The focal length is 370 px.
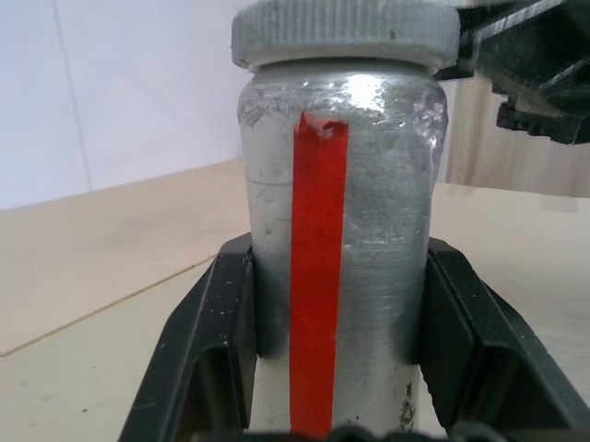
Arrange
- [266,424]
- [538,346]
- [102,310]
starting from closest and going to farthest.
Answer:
[538,346] < [266,424] < [102,310]

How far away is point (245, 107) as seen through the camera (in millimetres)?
70

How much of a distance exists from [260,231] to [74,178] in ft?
2.119

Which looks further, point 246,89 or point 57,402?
point 57,402

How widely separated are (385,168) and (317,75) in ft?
0.065

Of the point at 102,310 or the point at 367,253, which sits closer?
the point at 367,253

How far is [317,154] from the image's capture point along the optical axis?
6.2cm

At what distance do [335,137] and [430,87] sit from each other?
0.070ft

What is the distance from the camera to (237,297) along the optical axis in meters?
0.067

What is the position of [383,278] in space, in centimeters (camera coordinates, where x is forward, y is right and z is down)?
(6.8, 1.6, 1.0)

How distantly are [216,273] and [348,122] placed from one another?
0.038 meters

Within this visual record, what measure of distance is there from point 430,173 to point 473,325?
2.8cm

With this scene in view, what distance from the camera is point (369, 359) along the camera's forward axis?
0.073m

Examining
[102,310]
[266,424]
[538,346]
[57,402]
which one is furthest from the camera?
[102,310]

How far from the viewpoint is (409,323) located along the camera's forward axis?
0.075m

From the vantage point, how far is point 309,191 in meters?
0.064

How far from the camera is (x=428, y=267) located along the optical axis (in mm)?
77

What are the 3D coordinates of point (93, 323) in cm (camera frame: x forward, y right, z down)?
(26.6, -14.9, 7.4)

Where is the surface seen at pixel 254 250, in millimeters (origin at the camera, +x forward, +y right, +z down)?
(78, -9, 6)

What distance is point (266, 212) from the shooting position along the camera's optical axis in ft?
0.233

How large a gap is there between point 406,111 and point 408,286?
33 millimetres

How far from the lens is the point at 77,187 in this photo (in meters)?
0.612
